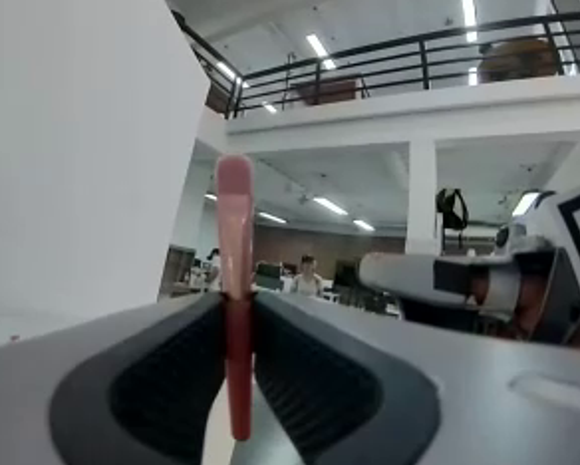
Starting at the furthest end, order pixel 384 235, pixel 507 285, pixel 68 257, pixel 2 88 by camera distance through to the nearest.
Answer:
pixel 384 235, pixel 68 257, pixel 2 88, pixel 507 285

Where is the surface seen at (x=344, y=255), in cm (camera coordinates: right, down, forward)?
(125.5, 54.1, 713.1)

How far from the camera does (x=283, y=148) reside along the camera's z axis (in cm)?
323.8

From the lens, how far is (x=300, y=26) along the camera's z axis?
5.562 metres

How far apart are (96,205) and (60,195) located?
0.491 ft

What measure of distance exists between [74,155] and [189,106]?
65.7 cm

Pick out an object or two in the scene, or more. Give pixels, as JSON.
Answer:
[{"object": "thin pink stick", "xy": [233, 283]}]

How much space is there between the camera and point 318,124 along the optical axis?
9.905 ft

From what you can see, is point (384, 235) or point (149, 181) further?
point (384, 235)

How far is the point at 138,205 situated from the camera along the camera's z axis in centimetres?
118.2

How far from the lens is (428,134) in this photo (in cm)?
253.2

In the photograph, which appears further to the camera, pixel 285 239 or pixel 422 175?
pixel 285 239

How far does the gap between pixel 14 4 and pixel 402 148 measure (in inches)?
116.29

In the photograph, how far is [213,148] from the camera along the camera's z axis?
348.5 cm

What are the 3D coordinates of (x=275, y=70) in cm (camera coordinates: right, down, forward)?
(-15.4, -215.8, 363.8)

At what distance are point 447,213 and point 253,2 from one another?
14.516ft

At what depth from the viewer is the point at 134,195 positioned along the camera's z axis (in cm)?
115.7

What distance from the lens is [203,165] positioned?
16.477 feet
